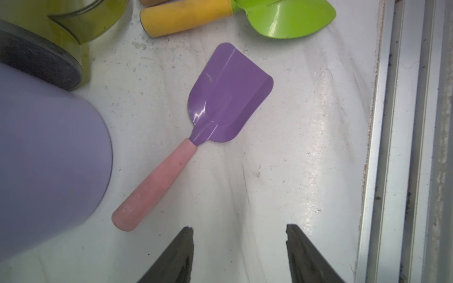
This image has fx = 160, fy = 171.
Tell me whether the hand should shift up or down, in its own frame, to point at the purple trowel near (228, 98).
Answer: up
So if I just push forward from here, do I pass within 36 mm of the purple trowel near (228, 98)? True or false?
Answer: false
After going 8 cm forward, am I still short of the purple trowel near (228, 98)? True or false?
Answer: true
